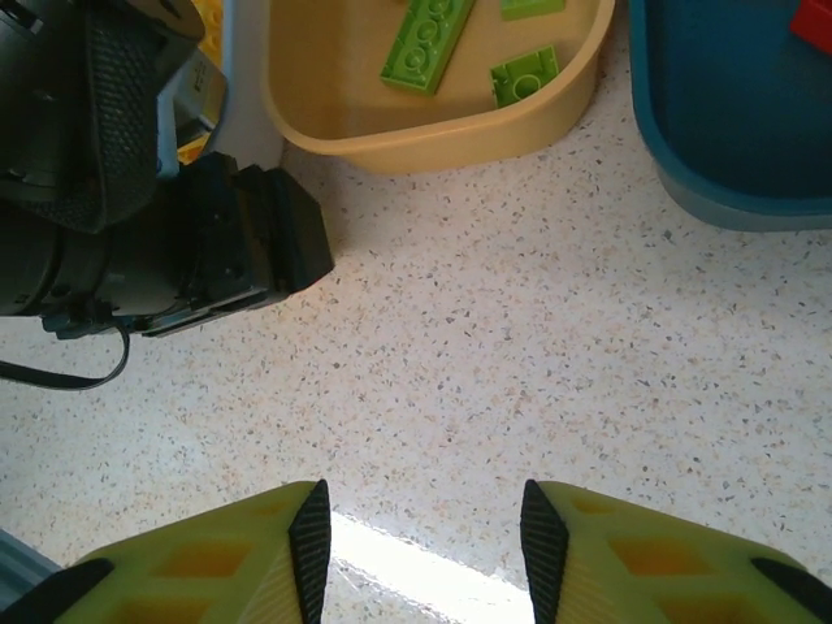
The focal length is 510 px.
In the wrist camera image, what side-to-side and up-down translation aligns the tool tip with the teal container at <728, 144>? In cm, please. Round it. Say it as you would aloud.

fourteen centimetres to the right and four centimetres up

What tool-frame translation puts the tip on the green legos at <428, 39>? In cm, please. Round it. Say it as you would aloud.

zero centimetres to the right, nine centimetres up and twenty-four centimetres forward

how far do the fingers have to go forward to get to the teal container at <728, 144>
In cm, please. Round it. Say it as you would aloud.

seventeen centimetres

